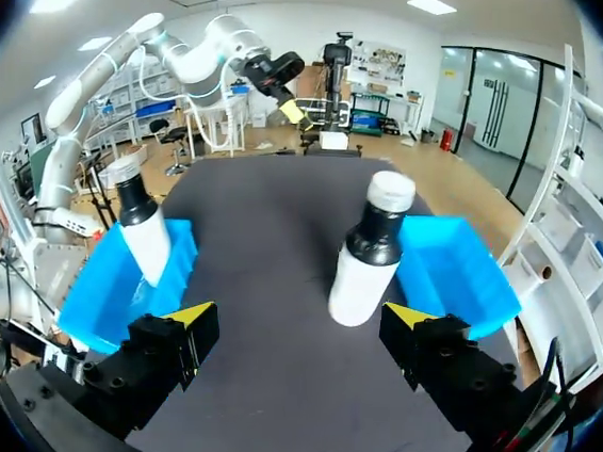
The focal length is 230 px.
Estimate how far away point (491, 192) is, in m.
2.44
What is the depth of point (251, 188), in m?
0.54
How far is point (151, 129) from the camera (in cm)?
190.0
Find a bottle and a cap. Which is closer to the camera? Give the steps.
Bottle: at (370, 255), depth ≈ 20.4 cm
Cap: at (391, 192), depth ≈ 17.3 cm
Compare the depths: 17.3 < 20.4
Answer: cap
